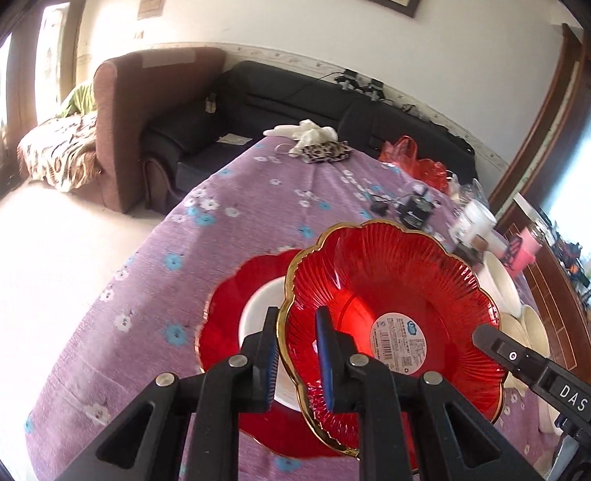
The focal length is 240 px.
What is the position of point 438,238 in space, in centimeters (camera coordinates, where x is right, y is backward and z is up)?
(30.9, -45.8, 0.8)

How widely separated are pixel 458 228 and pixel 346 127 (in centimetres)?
104.7

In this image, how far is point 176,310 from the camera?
210 mm

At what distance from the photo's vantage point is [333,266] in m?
0.148

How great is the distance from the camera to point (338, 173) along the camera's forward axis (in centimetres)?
52.6

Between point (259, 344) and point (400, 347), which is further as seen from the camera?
point (400, 347)

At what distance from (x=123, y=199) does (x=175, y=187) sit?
1.176 feet

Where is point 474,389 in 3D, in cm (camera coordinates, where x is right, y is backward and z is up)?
(12.1, -10.5, -9.9)

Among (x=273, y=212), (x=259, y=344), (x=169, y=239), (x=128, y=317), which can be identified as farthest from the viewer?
(x=273, y=212)

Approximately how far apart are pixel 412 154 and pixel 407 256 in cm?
110.1

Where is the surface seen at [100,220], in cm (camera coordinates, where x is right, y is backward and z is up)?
(-120.4, -112.9, 13.8)

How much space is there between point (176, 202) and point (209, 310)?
1.236 metres

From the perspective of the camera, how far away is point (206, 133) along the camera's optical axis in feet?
3.896

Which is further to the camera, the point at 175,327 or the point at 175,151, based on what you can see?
the point at 175,151

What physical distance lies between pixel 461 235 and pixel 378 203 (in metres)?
0.226

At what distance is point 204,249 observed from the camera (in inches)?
10.63

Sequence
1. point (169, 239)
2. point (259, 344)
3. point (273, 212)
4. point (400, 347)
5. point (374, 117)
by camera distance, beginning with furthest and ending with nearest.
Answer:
point (374, 117), point (273, 212), point (169, 239), point (400, 347), point (259, 344)

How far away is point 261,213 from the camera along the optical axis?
347mm

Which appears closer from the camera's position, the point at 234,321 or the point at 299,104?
the point at 234,321

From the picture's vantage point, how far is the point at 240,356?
80mm

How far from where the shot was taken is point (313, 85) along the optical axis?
126.9 cm

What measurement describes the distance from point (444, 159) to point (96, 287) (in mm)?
2129

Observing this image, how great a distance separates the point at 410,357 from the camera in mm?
130
